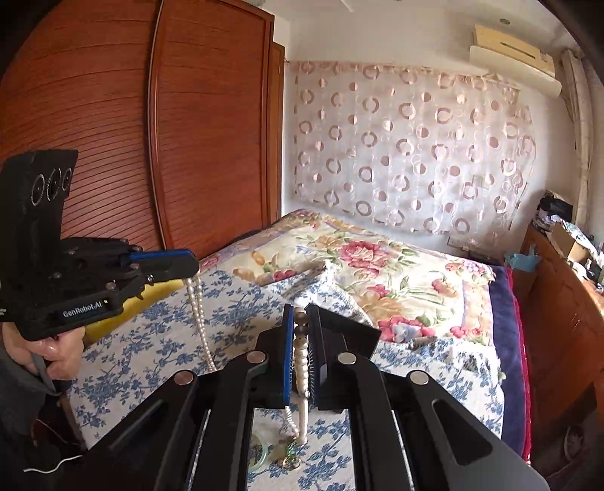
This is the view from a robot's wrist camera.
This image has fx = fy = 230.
(1) How far is the spot at pixel (230,364) from me, looking through this camera? Tell me briefly.
Solution: Maybe 73 mm.
(2) What's the straight distance from the jewelry box located at (359,332) over to the spot at pixel (394,232)? Answer in a sentence.
Solution: The distance is about 1889 mm.
(3) What's the distance between the spot at pixel (230,364) and the spot at pixel (350,190)? Tell me briefly.
Solution: Best guess: 2172 mm.
(4) Estimate how far from the lens the jewelry box located at (359,332) is. Tell me briefly.
Solution: Around 332 mm.
(5) Estimate the distance that separates the spot at pixel (459,358) and the spot at pixel (412,71). Answer in a sentence.
Solution: The distance is about 2026 mm.
(6) please estimate depth for the spot at pixel (147,349)
Tell me briefly.
Solution: Looks like 322 mm.
(7) Which of the spot at pixel (350,190) or the spot at pixel (181,245) is the shorter distance from the camera? Answer in a sentence.
Solution: The spot at pixel (181,245) is nearer.
(8) Let me know the depth of the spot at pixel (394,232). Answer in a sentence.
Solution: It's about 2023 mm away.
